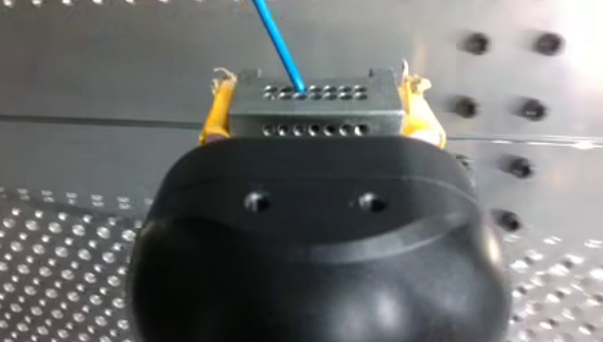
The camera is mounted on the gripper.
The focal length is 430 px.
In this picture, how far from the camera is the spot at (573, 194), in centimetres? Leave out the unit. 21.8
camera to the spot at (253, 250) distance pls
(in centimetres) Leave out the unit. 6.4
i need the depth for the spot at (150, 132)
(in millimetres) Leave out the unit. 259
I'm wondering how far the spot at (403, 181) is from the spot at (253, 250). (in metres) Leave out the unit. 0.029
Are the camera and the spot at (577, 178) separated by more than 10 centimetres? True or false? True.
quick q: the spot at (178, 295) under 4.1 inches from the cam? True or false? True.
